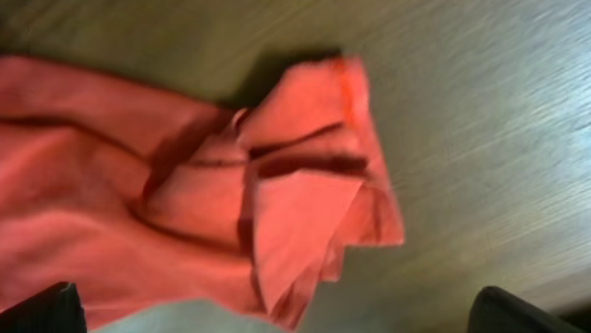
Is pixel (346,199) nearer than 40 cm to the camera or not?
Yes.
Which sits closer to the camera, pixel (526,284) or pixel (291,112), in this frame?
Pixel (291,112) is closer to the camera.
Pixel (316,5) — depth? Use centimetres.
It's 20.2 cm away.
